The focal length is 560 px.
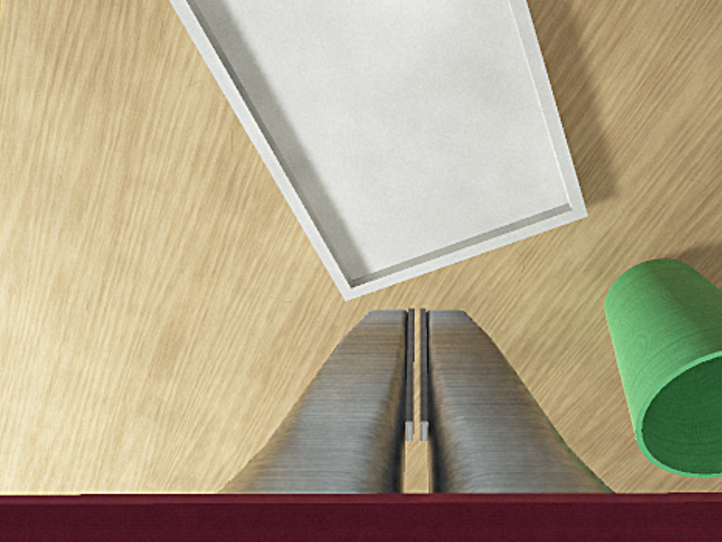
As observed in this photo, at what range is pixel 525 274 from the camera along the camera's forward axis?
1.098 feet

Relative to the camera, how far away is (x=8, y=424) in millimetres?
441

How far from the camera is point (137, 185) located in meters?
0.33

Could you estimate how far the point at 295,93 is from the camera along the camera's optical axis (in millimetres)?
288

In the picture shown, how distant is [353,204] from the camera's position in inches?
12.50

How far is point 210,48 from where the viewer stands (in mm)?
271

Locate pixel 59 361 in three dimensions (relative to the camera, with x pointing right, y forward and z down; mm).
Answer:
(-199, 403, 60)

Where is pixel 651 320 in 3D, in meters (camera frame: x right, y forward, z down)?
(0.152, 0.277, 0.026)

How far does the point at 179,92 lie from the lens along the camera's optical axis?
297 mm

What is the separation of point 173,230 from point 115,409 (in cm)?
16.1

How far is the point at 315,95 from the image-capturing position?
0.942 feet

